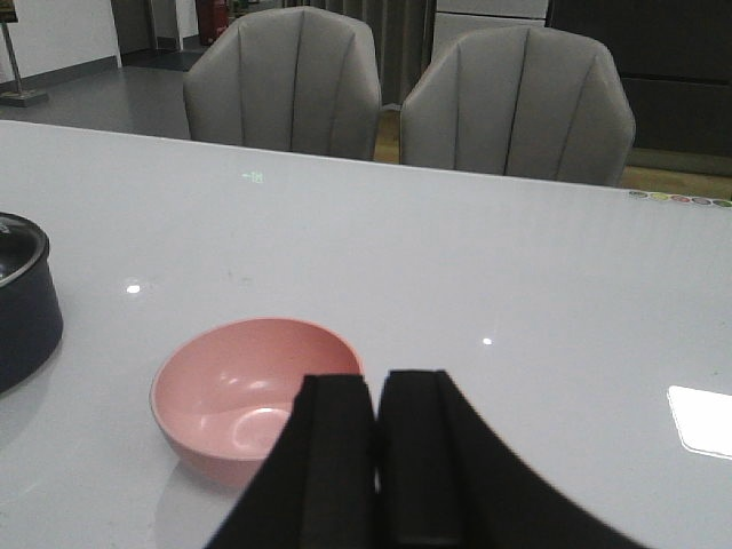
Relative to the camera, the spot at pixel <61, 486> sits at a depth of 14.0 in.
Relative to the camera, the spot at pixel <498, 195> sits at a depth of 31.4 in.
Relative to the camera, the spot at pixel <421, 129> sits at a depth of 48.0 in.
